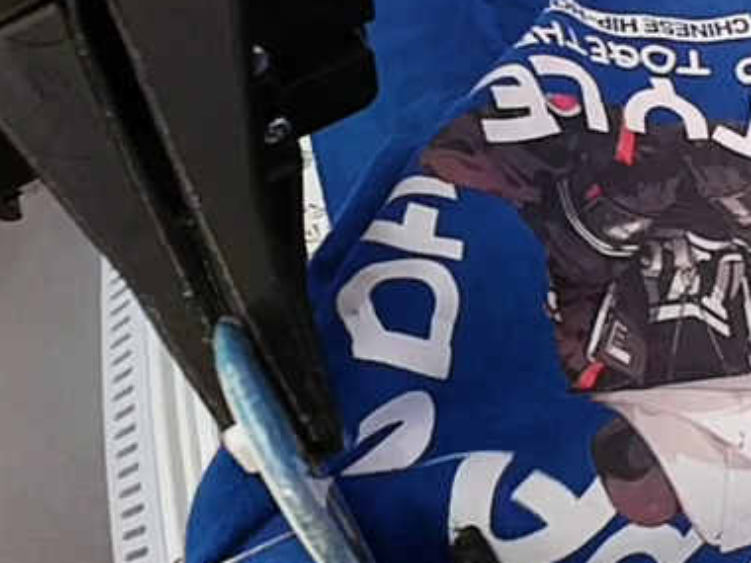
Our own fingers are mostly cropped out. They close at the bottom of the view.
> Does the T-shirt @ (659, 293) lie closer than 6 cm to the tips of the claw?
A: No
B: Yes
A
